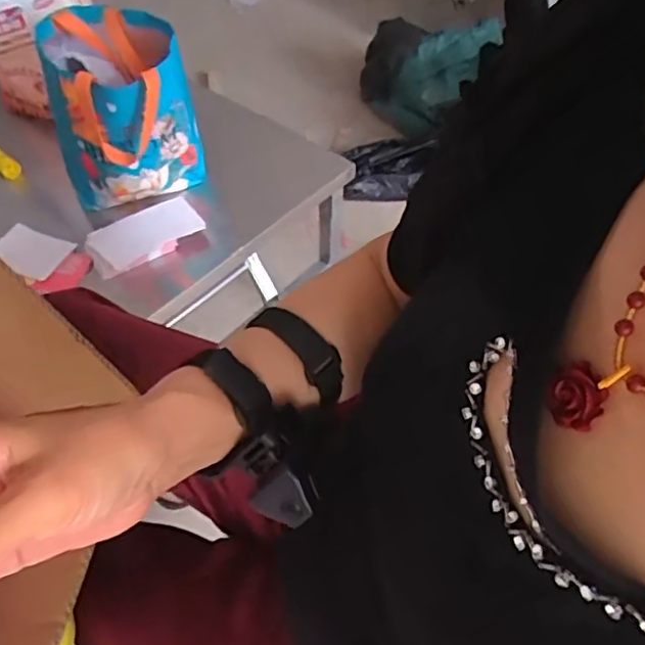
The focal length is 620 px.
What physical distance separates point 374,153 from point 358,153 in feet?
0.180

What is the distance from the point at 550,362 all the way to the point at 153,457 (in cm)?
18.3

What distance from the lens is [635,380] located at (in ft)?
0.641

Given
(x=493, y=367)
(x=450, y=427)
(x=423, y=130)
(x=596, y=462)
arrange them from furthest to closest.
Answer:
(x=423, y=130) → (x=450, y=427) → (x=493, y=367) → (x=596, y=462)

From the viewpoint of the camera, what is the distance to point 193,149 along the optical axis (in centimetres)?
101.7

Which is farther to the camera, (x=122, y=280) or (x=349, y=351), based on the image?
(x=122, y=280)

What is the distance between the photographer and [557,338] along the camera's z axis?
22.8 centimetres

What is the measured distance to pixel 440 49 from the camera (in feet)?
5.999

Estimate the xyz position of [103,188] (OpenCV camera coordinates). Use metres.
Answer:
(-0.349, -0.214, 0.996)

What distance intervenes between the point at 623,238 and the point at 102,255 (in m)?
0.838

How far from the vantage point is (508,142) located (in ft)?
0.927

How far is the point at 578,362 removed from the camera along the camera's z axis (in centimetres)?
21.7

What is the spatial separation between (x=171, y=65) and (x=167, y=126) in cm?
8.7

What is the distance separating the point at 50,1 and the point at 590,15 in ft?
3.613

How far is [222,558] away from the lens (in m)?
0.553

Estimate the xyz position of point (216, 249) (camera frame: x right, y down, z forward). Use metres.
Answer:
(-0.171, -0.117, 1.005)

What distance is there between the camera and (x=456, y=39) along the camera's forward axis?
181.9 centimetres

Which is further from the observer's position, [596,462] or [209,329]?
[209,329]

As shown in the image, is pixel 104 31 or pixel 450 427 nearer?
pixel 450 427

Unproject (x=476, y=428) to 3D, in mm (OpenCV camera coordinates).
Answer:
(64, 44, 259)

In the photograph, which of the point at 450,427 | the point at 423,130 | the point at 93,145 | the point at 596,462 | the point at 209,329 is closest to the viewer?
the point at 596,462

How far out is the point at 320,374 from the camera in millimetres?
391

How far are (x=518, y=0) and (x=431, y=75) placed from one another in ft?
1.312
